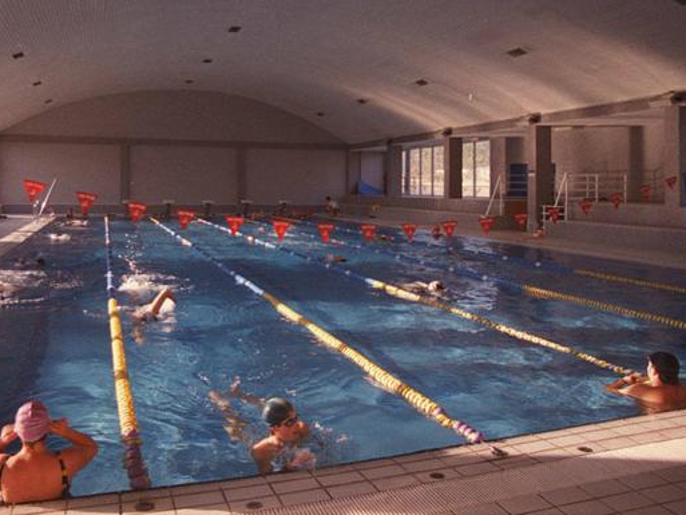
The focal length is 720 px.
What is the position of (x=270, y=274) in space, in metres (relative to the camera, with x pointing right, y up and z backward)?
(-1.08, -0.26, -10.78)

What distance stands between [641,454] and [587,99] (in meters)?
14.3

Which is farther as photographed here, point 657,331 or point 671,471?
point 657,331

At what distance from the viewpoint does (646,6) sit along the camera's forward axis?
10.9 meters

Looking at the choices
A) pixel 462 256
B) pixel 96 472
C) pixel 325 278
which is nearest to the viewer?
pixel 96 472

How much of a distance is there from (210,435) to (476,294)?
17.7ft

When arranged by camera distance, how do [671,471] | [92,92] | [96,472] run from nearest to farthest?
[671,471], [96,472], [92,92]

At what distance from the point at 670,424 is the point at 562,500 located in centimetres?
128

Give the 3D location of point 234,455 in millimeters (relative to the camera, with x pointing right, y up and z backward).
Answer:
(-587, -1071, -3894)

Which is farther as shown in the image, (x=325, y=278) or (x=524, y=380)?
(x=325, y=278)

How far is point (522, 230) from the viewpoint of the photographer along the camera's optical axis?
64.8 feet

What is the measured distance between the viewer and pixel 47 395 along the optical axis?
4.74m

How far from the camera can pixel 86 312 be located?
297 inches

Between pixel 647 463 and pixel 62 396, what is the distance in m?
3.56

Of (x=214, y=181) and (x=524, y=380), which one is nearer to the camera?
(x=524, y=380)

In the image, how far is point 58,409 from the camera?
14.7ft

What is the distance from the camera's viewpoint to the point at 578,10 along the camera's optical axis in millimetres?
11564

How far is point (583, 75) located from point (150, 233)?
10.9 metres

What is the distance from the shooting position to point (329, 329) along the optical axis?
6996 mm

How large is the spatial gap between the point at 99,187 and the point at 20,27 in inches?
621

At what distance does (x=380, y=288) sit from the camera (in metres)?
9.40

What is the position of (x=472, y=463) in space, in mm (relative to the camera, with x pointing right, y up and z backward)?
(546, -868, -3066)

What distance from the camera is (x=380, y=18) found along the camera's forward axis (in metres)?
14.3
